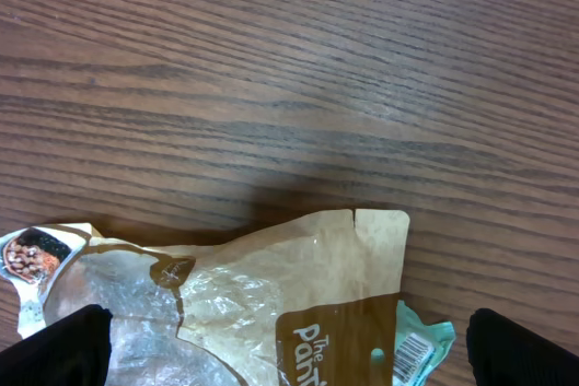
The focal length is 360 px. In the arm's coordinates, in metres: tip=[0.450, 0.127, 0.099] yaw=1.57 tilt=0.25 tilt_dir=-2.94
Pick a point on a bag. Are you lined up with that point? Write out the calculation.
Bag: at (247, 295)
Going straight down, the gripper lands at: (305, 249)
Error right in the image ≈ -0.026 m
Error up in the image ≈ -0.021 m
Image right, in the arm's axes = (cos(yaw), sin(yaw)) = (cos(1.57), sin(1.57)) = (0.001, 1.000)
Image up, in the arm's axes = (-sin(yaw), cos(yaw)) = (-1.000, 0.001)
Move = error right × image right + error up × image up = -0.026 × (0.001, 1.000) + (-0.021) × (-1.000, 0.001) = (0.021, -0.026) m
Target = tip + move = (0.450, 0.127) + (0.021, -0.026) = (0.471, 0.101) m
Length of the move = √(0.021² + (-0.026)²) = 0.033 m
Lined up (within 0.02 m)? 0.033 ≥ 0.02, so no
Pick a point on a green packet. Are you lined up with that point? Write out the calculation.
Green packet: at (420, 355)
Going straight down, the gripper lands at: (305, 249)
Error right in the image ≈ 0.061 m
Error up in the image ≈ -0.066 m
Image right, in the arm's axes = (cos(yaw), sin(yaw)) = (cos(1.57), sin(1.57)) = (0.001, 1.000)
Image up, in the arm's axes = (-sin(yaw), cos(yaw)) = (-1.000, 0.001)
Move = error right × image right + error up × image up = 0.061 × (0.001, 1.000) + (-0.066) × (-1.000, 0.001) = (0.066, 0.061) m
Target = tip + move = (0.450, 0.127) + (0.066, 0.061) = (0.516, 0.188) m
Length of the move = √(0.066² + 0.061²) = 0.090 m
Lined up (within 0.02 m)? 0.090 ≥ 0.02, so no
